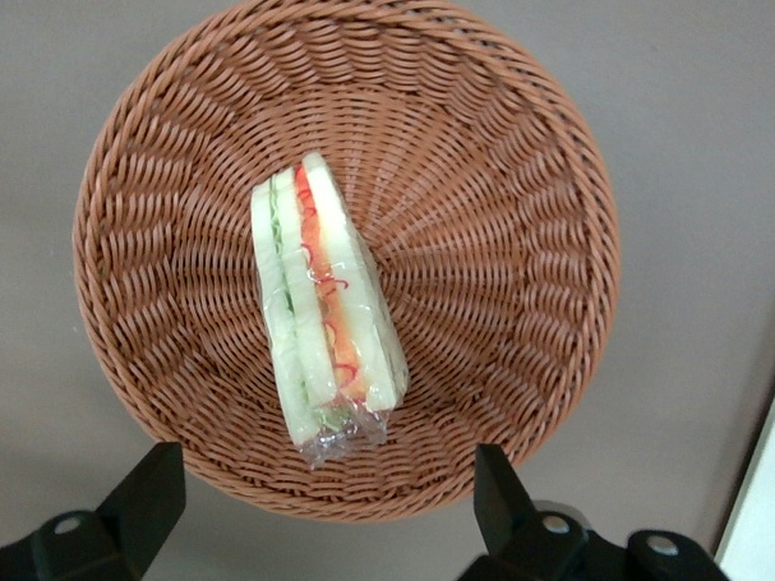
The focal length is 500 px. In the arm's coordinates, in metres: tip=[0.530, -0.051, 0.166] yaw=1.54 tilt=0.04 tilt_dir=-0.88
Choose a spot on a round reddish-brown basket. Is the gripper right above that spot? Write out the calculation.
Round reddish-brown basket: at (464, 158)
Where the gripper would land: (342, 401)
Gap right in the image ~ 0.065 m
Gap up in the image ~ 0.103 m
Image right, in the arm's axes = (cos(yaw), sin(yaw)) = (cos(1.54), sin(1.54)) = (0.031, 1.000)
Image up, in the arm's axes = (-sin(yaw), cos(yaw)) = (-1.000, 0.031)
Move = gap right * image right + gap up * image up = 0.065 * (0.031, 1.000) + 0.103 * (-1.000, 0.031) = (-0.101, 0.068) m
New position = tip + move = (0.530, -0.051) + (-0.101, 0.068) = (0.429, 0.017) m
Length of the move = sqrt((-0.101)**2 + 0.068**2) = 0.122 m
Lined up (within 0.02 m)? 0.122 >= 0.02, so no
